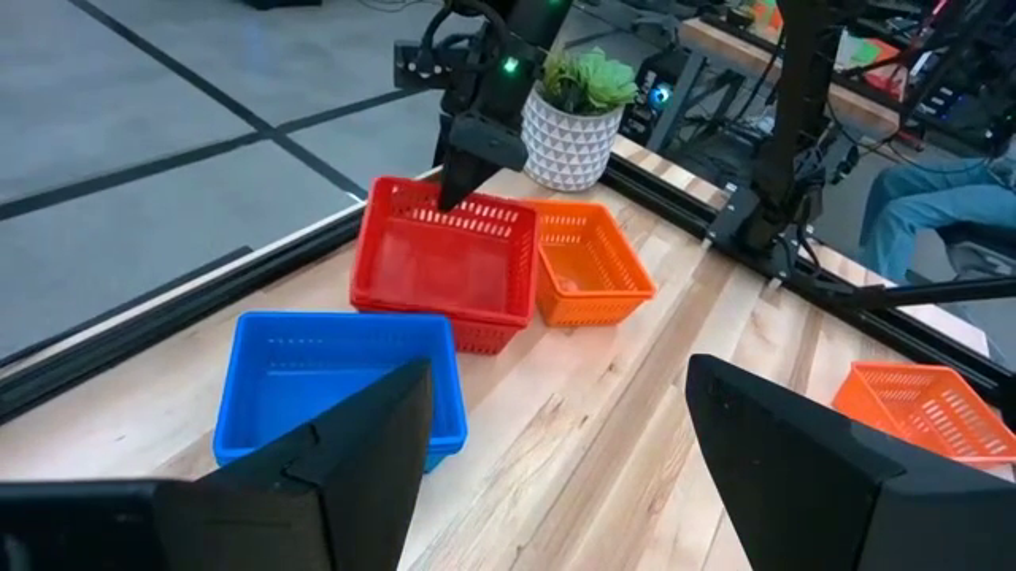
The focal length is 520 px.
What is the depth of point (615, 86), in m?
0.680
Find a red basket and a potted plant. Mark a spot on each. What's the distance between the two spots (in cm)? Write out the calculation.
Red basket: pixel (446, 262), depth ≈ 52.8 cm
Potted plant: pixel (583, 92), depth ≈ 67.5 cm
Gap in the image plane ≈ 28.2 cm
Depth gap = 67.5 − 52.8 = 14.7 cm
Distance = √(gap in the image plane² + depth gap²) = √(28.2² + 14.7²) = 31.8 cm
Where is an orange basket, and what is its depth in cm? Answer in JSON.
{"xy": [588, 262], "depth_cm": 63.5}
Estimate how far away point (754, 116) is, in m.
3.340
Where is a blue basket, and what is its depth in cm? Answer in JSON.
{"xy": [308, 357], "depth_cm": 41.3}
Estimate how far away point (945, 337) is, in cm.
73.5
